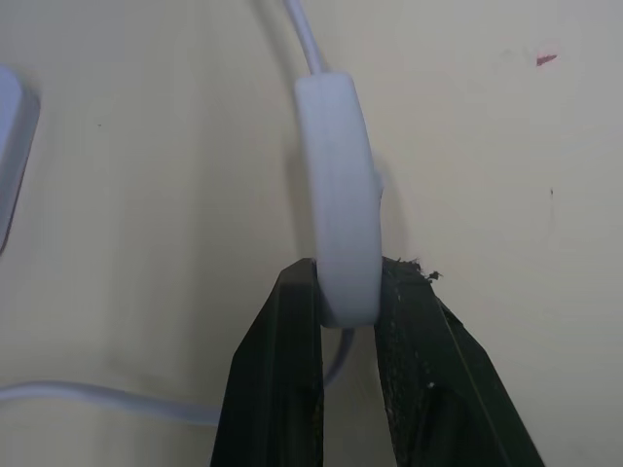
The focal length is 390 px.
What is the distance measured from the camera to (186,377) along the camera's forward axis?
0.104 metres

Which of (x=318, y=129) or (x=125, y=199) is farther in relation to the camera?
(x=125, y=199)

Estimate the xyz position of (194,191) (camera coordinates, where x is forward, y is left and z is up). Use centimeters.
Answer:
(12.4, 3.8, 1.4)

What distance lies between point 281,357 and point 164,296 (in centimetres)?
6.1

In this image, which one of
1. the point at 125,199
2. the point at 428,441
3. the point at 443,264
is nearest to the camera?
the point at 428,441

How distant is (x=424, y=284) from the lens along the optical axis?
77 mm

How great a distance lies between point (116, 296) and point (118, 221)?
2.5 cm

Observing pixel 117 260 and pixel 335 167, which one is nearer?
pixel 335 167

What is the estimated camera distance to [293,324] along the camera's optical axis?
71mm

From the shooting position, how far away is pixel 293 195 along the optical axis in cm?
11.9

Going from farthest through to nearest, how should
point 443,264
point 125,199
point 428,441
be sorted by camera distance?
point 125,199 → point 443,264 → point 428,441

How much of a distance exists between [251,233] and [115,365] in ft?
0.176

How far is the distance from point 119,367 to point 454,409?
9.0 cm

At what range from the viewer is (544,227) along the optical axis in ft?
0.353

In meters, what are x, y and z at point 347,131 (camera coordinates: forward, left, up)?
(0.082, -0.008, 0.022)

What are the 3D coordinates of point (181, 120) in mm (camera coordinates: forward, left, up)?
(133, 45, 40)

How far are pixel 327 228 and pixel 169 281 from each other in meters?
0.060

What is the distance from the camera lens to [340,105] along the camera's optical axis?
0.083 meters

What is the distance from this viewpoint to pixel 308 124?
83mm

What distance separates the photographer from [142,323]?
4.38 inches

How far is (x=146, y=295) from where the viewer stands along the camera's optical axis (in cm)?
11.4

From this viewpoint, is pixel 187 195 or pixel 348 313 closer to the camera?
pixel 348 313

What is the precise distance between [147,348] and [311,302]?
0.199 ft
